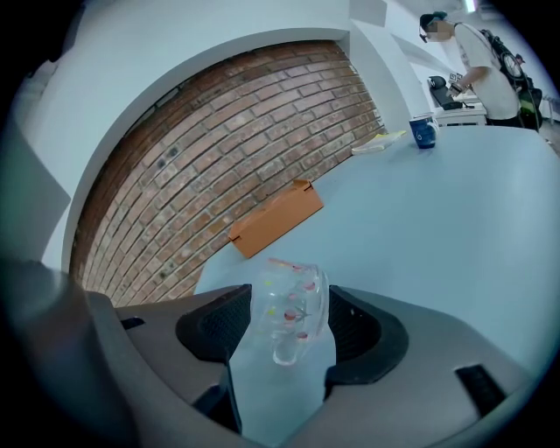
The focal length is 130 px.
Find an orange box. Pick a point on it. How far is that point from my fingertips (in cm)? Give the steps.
Where the fingertips would meet: at (276, 284), depth ~ 10.7 cm
Orange box: at (263, 226), depth ~ 30.9 cm
Ahead = object depth - fingertip depth = 30.9 - 10.7 = 20.2 cm
Right of the fingertips ~ -4.2 cm
Down from the fingertips ~ -4.4 cm
Distance = sqrt(ahead**2 + right**2 + down**2) = sqrt(20.2**2 + (-4.2)**2 + (-4.4)**2) = 21.1 cm
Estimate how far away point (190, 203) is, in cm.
46.6
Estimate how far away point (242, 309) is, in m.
0.083
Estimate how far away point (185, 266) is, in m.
0.523
